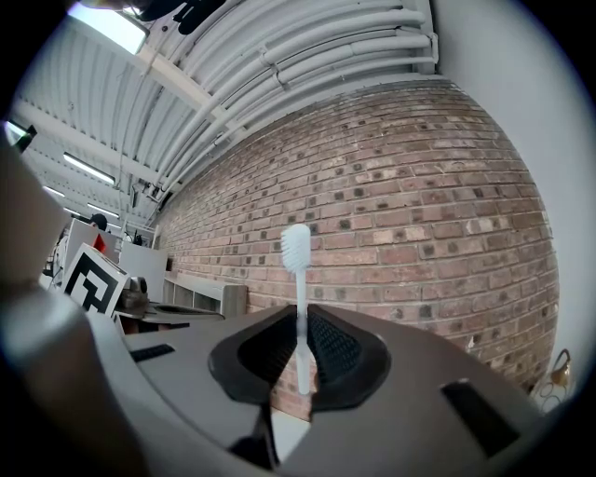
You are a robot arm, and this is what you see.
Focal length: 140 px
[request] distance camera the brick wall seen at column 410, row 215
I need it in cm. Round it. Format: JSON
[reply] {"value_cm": 39}
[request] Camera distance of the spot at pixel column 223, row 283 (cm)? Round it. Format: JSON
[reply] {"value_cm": 67}
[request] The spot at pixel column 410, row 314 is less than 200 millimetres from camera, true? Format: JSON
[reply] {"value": false}
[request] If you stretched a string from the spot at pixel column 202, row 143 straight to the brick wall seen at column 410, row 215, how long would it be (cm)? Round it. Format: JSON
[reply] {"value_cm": 166}
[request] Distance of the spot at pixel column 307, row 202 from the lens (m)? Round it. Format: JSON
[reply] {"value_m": 0.58}
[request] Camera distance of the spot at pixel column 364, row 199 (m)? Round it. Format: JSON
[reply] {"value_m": 0.47}
